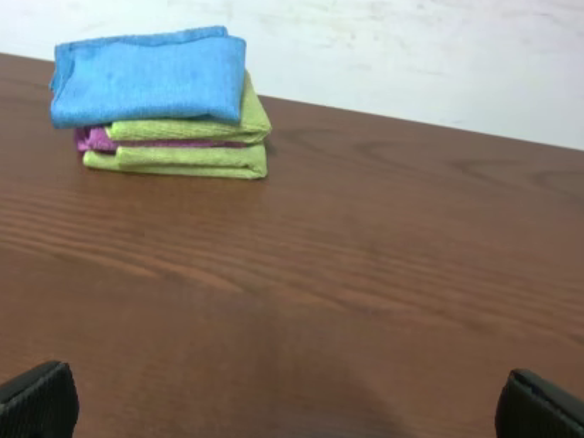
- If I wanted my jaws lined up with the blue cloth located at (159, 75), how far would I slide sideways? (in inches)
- 4.4 inches to the left or so.
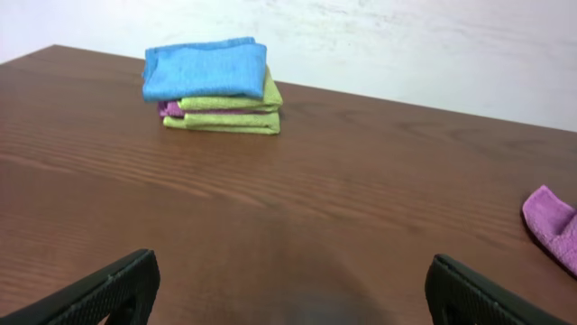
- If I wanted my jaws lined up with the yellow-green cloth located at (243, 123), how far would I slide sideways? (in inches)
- 2.7 inches to the left or so.
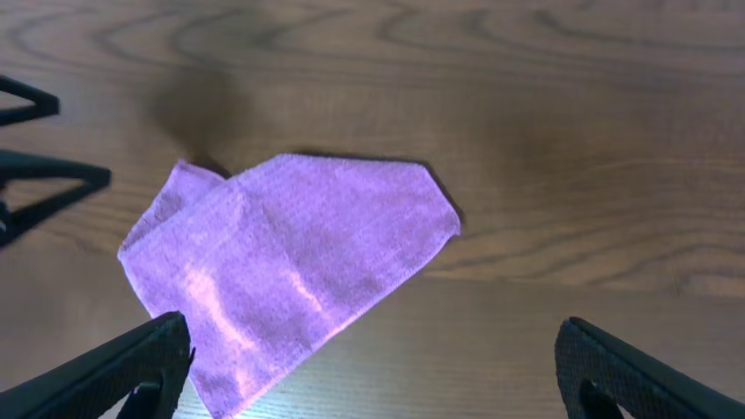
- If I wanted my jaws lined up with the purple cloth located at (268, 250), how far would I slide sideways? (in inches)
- 3.6 inches to the left or so.
